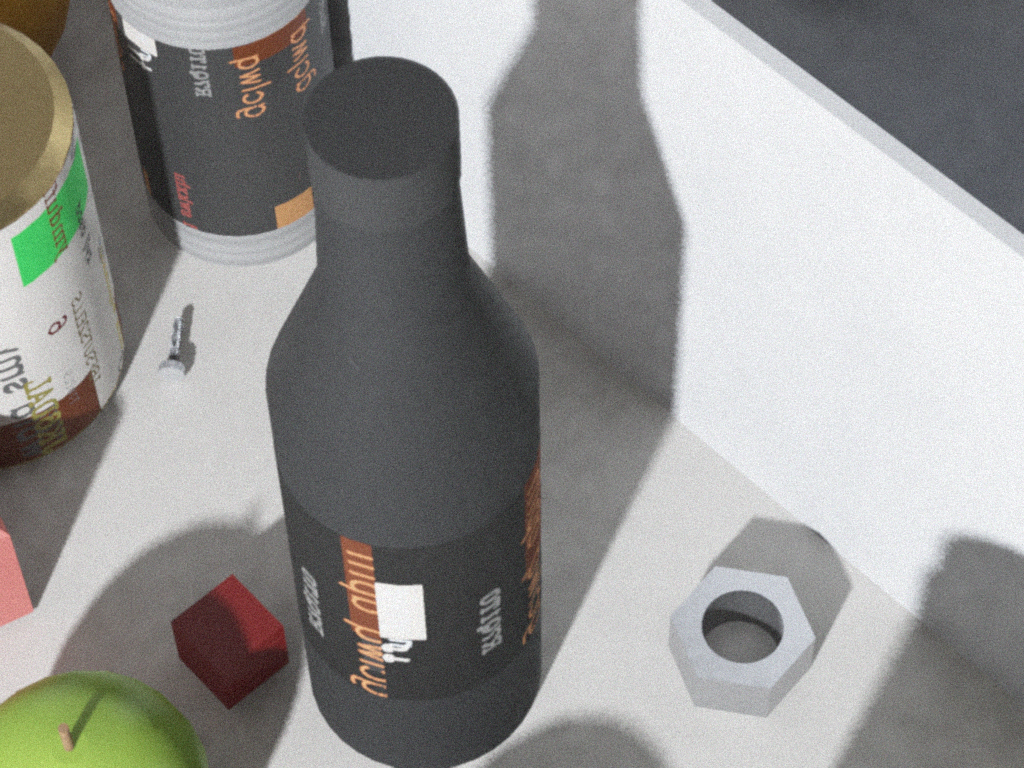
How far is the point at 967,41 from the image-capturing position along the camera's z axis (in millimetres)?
866

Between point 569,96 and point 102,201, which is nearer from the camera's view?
point 569,96

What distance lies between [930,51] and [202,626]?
28.1cm

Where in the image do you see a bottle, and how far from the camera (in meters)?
(407,437), 0.621 meters

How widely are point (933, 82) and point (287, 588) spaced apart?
9.60 inches

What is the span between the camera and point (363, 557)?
656mm

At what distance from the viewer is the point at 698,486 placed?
2.594 ft

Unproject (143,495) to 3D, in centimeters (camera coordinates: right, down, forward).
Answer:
(-9.8, 3.0, 79.1)

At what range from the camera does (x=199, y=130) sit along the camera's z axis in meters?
0.778

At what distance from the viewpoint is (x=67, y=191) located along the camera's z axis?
72.7 cm

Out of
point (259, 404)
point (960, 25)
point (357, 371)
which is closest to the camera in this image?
point (357, 371)

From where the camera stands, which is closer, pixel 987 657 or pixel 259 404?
pixel 987 657

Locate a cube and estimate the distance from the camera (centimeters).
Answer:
(230,641), 74.5 centimeters

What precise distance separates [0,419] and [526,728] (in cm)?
15.9

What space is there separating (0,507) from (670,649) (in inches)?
7.19

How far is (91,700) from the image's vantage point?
2.292 ft

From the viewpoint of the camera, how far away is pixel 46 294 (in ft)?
2.432

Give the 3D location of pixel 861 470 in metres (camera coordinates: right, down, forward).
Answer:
(0.087, 0.022, 0.740)

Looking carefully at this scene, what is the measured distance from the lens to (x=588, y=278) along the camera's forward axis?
788 mm
